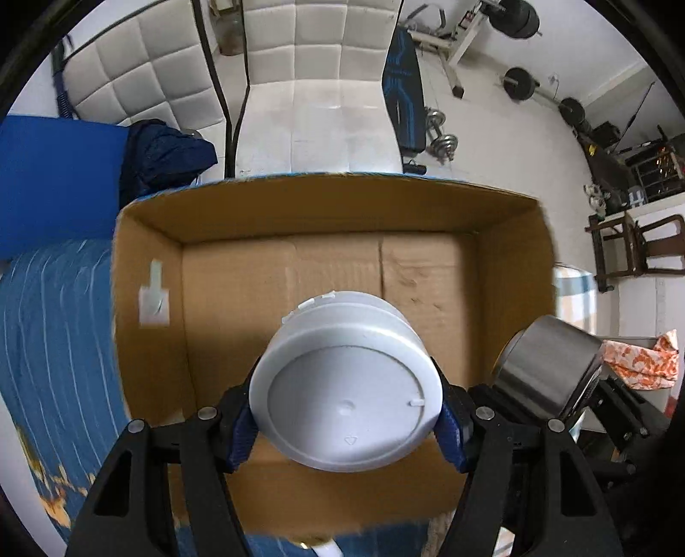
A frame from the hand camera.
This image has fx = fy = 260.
Is the surface at (249, 470) more distant from the camera than 10 cm? (Y/N) Answer: Y
which one closer to camera, the surface at (507, 295) or the surface at (162, 363)? Answer: surface at (162, 363)
Is the surface at (181, 345) further back in the scene than the surface at (495, 115)? (Y/N) Answer: N
please estimate depth for the surface at (426, 423)
Answer in centimeters. Digits only. Answer: 8.1
distance from camera to the surface at (369, 442)? Answer in centimeters. Digits only. Answer: 8.1
